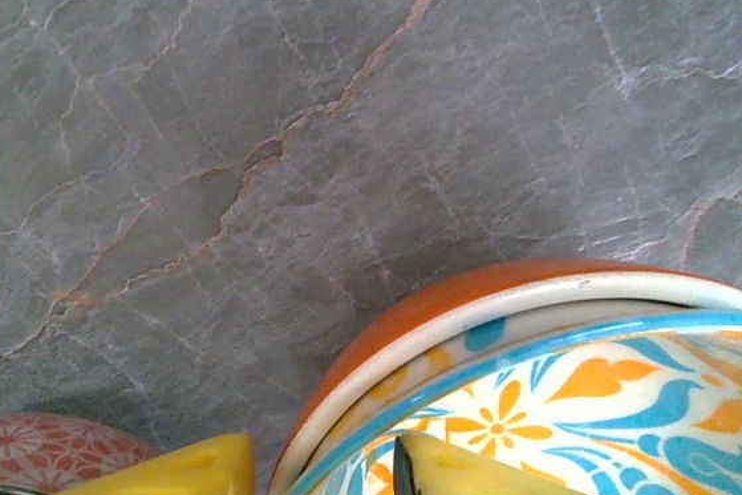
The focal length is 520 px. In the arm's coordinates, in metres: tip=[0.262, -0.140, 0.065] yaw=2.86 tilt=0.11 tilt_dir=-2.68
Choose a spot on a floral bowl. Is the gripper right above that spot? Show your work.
Floral bowl: pixel (628, 413)
Going straight down, the gripper lands at: (314, 321)
Gap right in the image ≈ 0.072 m
Gap up in the image ≈ -0.012 m
Image right, in the arm's axes = (cos(yaw), sin(yaw)) = (cos(2.86), sin(2.86)) = (-0.961, 0.278)
Image up, in the arm's axes = (-sin(yaw), cos(yaw)) = (-0.278, -0.961)
Move = gap right × image right + gap up × image up = 0.072 × (-0.961, 0.278) + (-0.012) × (-0.278, -0.961) = (-0.066, 0.032) m
Goal = tip + move = (0.262, -0.140) + (-0.066, 0.032) = (0.196, -0.108) m
Distance to move = √((-0.066)² + 0.032²) = 0.073 m
Lined up (within 0.02 m)? 0.073 ≥ 0.02, so no
